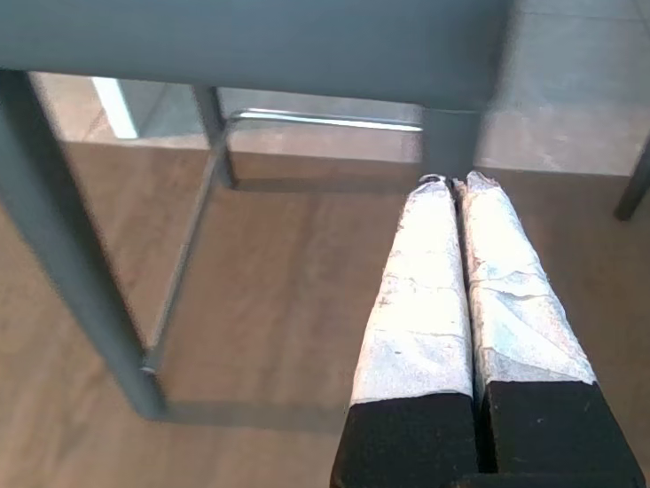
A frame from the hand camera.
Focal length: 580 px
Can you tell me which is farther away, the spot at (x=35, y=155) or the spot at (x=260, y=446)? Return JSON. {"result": "spot at (x=260, y=446)"}
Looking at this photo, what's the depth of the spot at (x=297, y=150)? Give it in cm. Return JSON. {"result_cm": 110.2}
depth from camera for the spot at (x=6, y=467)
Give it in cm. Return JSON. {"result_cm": 76.3}
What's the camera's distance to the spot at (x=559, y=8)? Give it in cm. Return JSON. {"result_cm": 142.2}
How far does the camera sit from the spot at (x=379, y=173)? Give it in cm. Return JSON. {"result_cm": 105.4}
